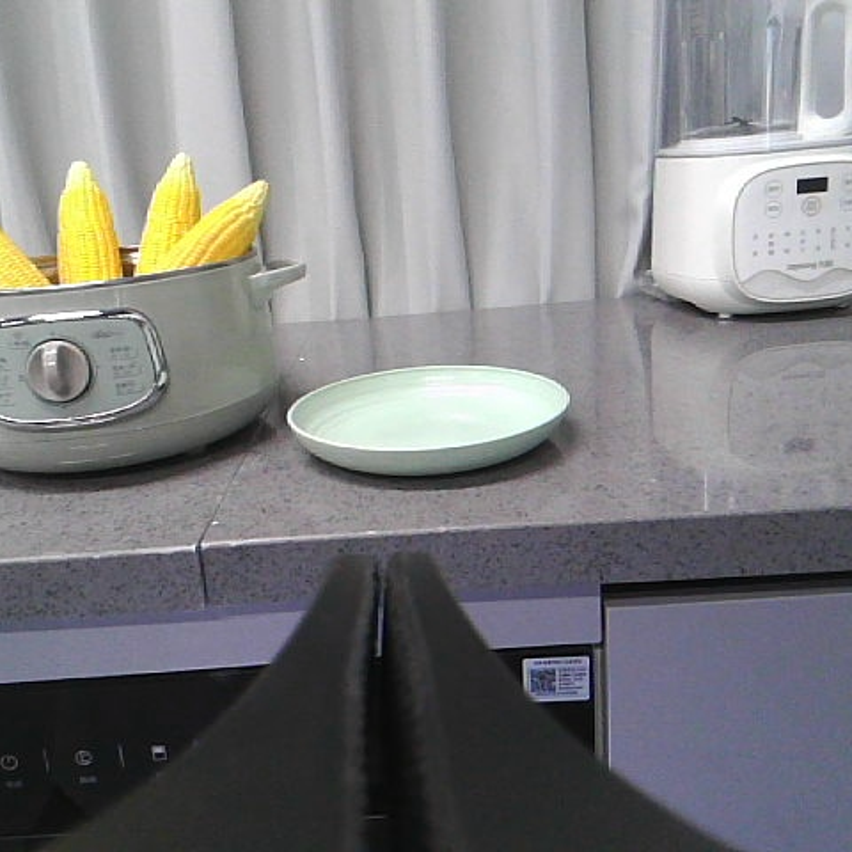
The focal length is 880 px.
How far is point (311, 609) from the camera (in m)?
0.099
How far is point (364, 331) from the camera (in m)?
1.021
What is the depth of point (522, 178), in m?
1.062
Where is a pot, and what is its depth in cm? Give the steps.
Pixel: (125, 371)
Endpoints: (96, 282), (123, 466)
Apparent size = sqrt((123 - 96)^2 + (466 - 282)^2) = 186 px
Actual size: about 12.4 cm
Depth = focal length * actual size / apparent size = 880 * 12.4 / 186 = 58.7 cm
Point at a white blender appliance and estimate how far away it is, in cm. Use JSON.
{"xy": [767, 190], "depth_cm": 84.4}
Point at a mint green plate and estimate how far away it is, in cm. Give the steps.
Pixel: (416, 421)
Endpoints: (288, 420), (560, 420)
Apparent size = 560 - 288 = 272 px
Actual size: about 18.8 cm
Depth = focal length * actual size / apparent size = 880 * 18.8 / 272 = 60.8 cm
